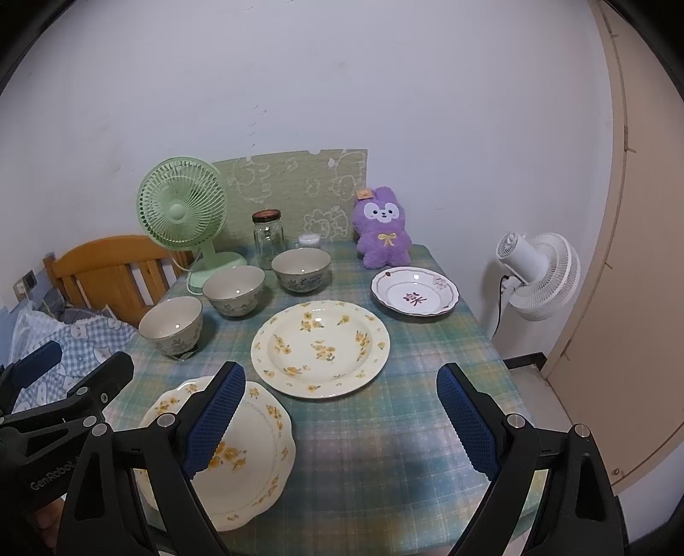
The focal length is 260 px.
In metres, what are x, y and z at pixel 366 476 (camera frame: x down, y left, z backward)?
(0.202, -0.029, -0.240)

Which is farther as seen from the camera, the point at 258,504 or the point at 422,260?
the point at 422,260

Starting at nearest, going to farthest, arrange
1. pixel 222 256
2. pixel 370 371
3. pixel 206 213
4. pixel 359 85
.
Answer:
pixel 370 371 → pixel 206 213 → pixel 359 85 → pixel 222 256

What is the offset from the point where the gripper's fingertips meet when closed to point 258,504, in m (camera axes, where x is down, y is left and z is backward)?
(0.170, 0.081, -0.058)

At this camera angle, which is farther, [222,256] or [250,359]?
[222,256]

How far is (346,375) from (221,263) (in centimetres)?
48.6

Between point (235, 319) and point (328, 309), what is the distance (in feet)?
0.613

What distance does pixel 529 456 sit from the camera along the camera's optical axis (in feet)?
0.165

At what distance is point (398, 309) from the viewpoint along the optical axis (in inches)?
17.51

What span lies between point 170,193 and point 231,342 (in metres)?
0.325

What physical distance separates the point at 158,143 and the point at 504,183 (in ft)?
3.490

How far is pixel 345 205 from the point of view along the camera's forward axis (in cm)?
70.8

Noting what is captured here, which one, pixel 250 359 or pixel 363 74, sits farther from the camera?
pixel 363 74

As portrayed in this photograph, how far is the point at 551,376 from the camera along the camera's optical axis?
40.58 inches

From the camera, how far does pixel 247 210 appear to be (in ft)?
2.288

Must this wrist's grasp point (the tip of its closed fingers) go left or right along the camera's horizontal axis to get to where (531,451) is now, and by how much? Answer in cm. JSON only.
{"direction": "right", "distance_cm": 5.5}

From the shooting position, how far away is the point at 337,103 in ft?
1.799

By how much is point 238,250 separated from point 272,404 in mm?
571

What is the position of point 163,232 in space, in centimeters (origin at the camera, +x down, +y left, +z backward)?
(-12.9, 37.8, -46.2)

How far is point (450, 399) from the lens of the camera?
0.313 feet

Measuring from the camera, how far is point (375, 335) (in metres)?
0.391

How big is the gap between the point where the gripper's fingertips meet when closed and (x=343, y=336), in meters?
0.297

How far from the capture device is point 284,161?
62.9 centimetres

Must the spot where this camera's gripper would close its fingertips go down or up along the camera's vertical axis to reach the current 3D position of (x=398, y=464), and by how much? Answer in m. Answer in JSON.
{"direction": "down", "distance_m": 0.159}

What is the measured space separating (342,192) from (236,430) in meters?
0.618

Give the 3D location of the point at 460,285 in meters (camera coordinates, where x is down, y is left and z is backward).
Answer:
(-0.027, -0.423, -0.861)

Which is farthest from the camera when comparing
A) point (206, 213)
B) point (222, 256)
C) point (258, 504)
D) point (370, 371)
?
point (222, 256)
